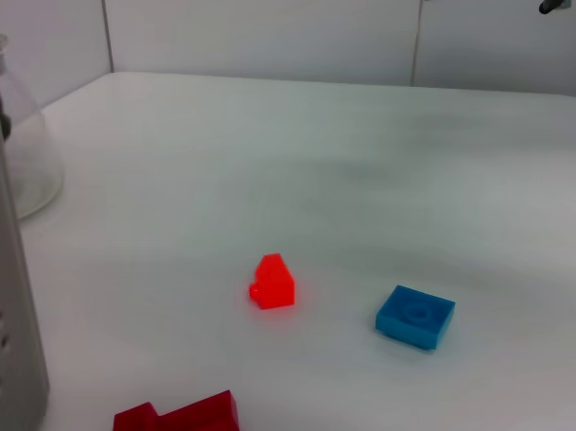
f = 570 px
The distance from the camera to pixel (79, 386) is 26.3 centimeters.
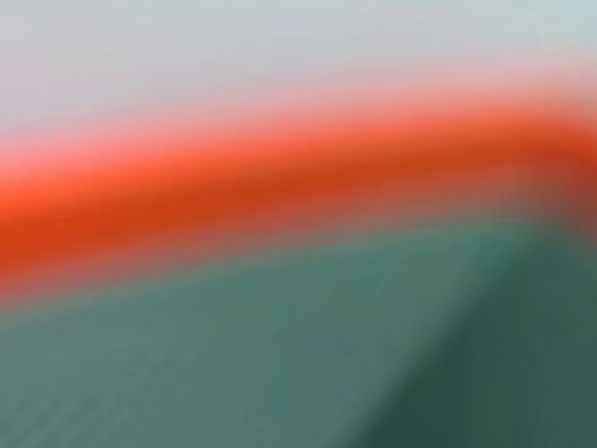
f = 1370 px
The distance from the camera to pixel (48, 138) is 25.8 centimeters.
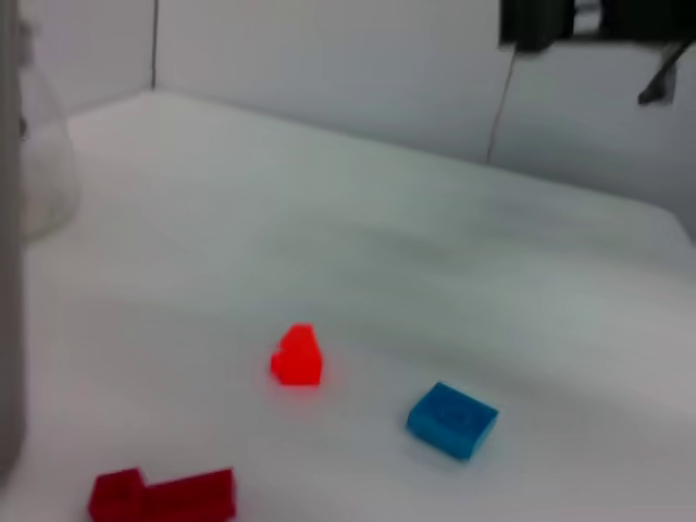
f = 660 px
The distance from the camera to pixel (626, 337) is 42.0 centimeters.
